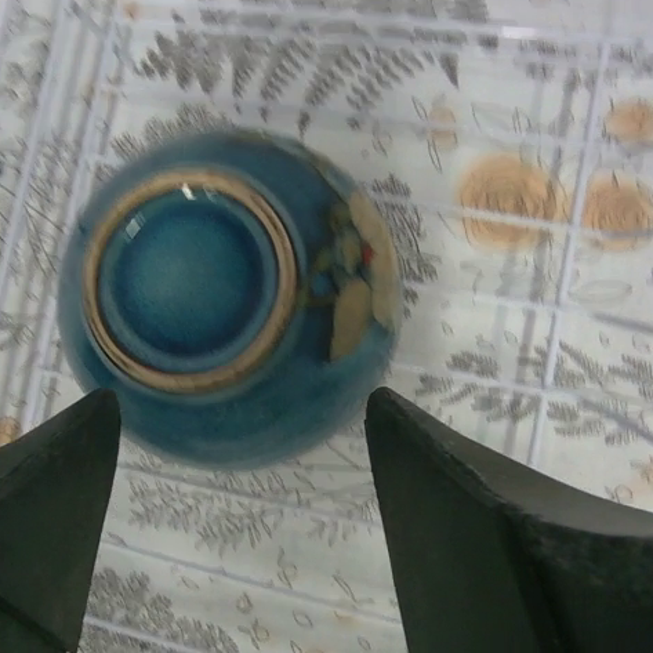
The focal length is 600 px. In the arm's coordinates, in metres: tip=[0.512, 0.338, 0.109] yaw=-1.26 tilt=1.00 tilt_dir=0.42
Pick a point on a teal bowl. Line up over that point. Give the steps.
Teal bowl: pixel (232, 286)
Going straight down, the gripper lands at: (246, 401)
Gap right in the image ≈ -0.003 m
Gap up in the image ≈ 0.030 m
Image right, in the arm's axes = (cos(yaw), sin(yaw)) = (cos(-1.26), sin(-1.26)) = (0.306, -0.952)
Image up, in the arm's axes = (-sin(yaw), cos(yaw)) = (0.952, 0.306)
Move = gap right × image right + gap up × image up = -0.003 × (0.306, -0.952) + 0.030 × (0.952, 0.306) = (0.028, 0.012) m
Target = tip + move = (0.512, 0.338) + (0.028, 0.012) = (0.540, 0.350) m
Length of the move = √(0.028² + 0.012²) = 0.030 m
Lined up to begin with (within 0.02 m)? 0.030 ≥ 0.02, so no
